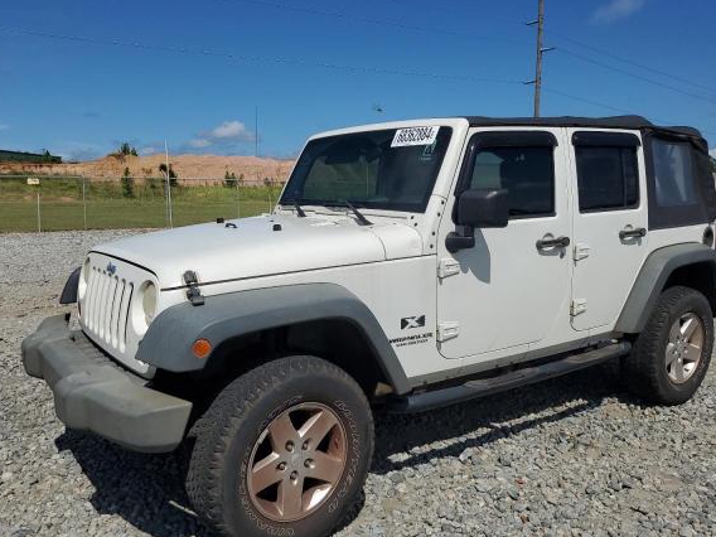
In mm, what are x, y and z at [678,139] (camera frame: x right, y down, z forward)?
(2510, -1011, 5274)

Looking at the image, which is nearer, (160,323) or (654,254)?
(160,323)

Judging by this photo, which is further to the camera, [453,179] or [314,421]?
[453,179]

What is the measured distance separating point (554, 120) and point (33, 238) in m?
17.3

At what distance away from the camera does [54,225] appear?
23788 millimetres

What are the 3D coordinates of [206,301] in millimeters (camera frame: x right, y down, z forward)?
(-666, 146, 2904)

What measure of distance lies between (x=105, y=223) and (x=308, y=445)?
23335 mm

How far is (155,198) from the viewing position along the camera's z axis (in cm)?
4055

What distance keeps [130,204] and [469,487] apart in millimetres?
35255

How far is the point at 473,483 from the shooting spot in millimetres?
3837

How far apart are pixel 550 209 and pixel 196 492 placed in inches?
105

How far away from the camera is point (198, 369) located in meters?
2.77

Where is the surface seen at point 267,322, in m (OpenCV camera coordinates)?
(-0.39, 0.23, 2.89)

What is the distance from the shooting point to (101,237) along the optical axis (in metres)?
18.7

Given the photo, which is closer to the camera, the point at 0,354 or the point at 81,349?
the point at 81,349

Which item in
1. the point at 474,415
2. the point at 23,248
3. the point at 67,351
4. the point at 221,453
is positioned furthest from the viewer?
the point at 23,248

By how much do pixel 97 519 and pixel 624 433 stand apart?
3406 millimetres

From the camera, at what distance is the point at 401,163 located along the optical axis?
394 cm

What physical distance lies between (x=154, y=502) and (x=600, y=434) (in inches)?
116

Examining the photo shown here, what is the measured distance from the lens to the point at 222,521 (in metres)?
2.84

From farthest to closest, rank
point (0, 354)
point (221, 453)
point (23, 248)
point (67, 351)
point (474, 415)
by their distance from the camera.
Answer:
point (23, 248) → point (0, 354) → point (474, 415) → point (67, 351) → point (221, 453)

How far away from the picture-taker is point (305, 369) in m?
3.04

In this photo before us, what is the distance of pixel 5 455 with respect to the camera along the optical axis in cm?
404
